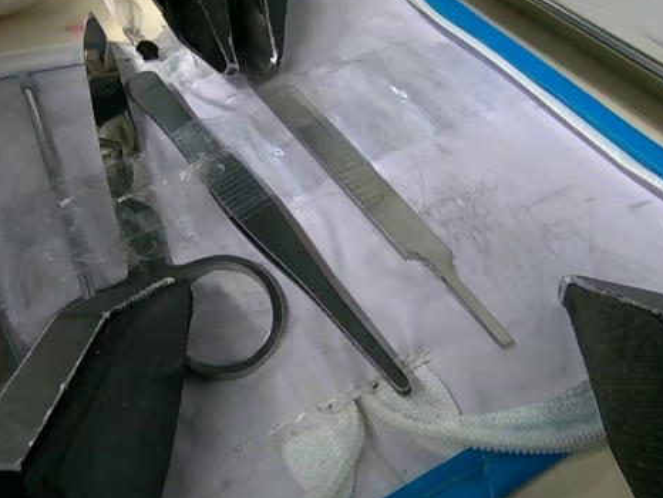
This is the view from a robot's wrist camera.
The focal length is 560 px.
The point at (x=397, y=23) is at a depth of 17 cm.
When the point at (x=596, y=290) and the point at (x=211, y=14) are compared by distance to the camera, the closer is the point at (x=596, y=290).
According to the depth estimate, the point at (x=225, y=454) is 9 cm from the camera.
